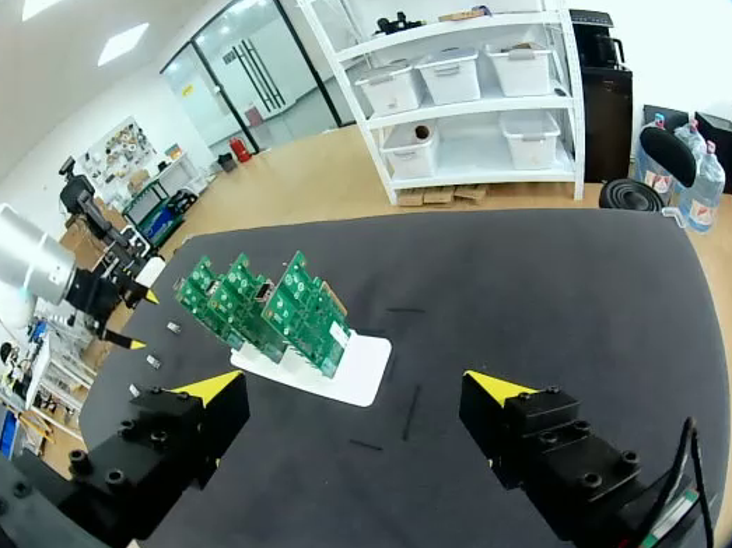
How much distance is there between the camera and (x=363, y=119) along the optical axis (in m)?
1.427

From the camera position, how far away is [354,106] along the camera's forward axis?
1.378 m

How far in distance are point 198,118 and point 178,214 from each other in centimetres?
184.1

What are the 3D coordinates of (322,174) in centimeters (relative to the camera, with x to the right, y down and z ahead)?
(-38.8, -89.6, 252.3)

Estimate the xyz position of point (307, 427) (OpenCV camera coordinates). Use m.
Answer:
(-0.063, 0.165, 0.283)

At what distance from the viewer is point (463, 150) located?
5.318ft

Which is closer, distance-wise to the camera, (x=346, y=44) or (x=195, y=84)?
(x=346, y=44)

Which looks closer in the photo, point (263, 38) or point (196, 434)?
point (196, 434)

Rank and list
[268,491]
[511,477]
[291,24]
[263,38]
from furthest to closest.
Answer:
1. [263,38]
2. [291,24]
3. [268,491]
4. [511,477]

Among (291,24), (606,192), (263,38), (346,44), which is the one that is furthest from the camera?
(263,38)

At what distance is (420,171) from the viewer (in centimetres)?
158.0

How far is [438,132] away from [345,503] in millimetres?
1995

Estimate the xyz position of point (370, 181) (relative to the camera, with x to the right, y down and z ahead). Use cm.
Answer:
(3.1, -68.9, 211.6)

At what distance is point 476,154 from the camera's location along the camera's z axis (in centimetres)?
154.7

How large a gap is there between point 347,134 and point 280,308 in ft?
10.612

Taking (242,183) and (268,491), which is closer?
(268,491)

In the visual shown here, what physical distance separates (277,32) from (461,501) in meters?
3.974

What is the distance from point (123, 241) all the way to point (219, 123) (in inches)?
116.05

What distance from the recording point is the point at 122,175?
9.290 ft

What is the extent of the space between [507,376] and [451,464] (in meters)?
0.097

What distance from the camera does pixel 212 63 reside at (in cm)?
294.2

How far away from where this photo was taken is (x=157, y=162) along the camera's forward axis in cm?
333.8

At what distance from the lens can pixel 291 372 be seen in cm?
33.6
